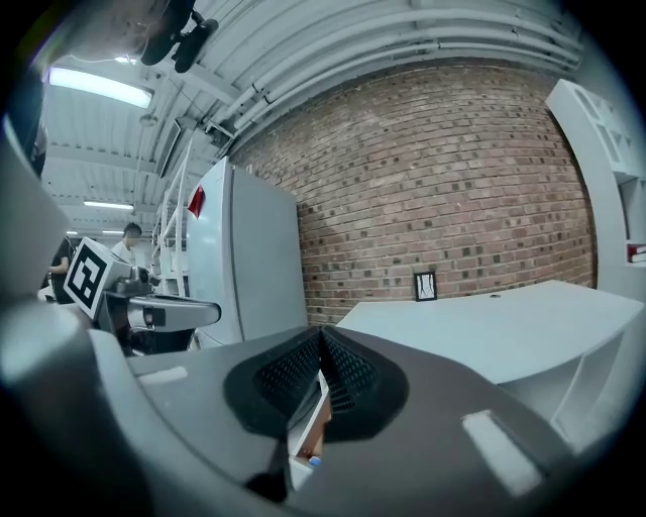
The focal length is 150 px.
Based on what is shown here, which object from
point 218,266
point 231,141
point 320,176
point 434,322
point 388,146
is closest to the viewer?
point 434,322

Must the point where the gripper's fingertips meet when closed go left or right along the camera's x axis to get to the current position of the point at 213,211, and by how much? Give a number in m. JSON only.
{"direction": "left", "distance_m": 0.482}

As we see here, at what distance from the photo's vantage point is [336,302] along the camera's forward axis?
38.41 inches

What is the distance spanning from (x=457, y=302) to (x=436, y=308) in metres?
0.130

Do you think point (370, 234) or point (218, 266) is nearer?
point (218, 266)

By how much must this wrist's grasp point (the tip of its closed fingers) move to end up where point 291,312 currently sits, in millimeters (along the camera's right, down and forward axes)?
(-190, 309, 766)

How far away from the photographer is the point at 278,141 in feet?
4.113

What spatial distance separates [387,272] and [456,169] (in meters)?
0.721

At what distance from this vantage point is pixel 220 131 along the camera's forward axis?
4.291 ft

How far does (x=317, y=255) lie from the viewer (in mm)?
1044

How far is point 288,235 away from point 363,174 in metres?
0.617

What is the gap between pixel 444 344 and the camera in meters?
0.334

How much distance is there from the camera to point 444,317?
0.485 meters

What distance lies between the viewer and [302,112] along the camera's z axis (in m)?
1.129

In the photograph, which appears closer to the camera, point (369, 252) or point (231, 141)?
point (369, 252)

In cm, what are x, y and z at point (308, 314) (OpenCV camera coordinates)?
(-11.4, 45.8, 107.5)

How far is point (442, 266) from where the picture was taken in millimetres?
687

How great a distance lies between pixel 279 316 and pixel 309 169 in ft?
3.417

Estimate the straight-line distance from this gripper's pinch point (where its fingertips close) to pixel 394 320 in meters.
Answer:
0.600

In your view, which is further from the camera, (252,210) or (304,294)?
(304,294)

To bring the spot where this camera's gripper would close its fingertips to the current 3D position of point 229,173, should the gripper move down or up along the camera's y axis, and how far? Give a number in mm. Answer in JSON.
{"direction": "up", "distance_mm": 412}

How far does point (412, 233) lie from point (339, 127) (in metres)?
0.932

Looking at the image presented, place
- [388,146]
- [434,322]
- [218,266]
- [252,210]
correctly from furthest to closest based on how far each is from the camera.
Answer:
[388,146] → [252,210] → [218,266] → [434,322]

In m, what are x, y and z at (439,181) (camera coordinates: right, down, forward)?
(0.641, -0.395, 0.682)

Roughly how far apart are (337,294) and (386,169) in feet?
2.770

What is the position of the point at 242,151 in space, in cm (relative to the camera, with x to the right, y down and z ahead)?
(-99.8, -123.8, 155.2)

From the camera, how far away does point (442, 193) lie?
679 millimetres
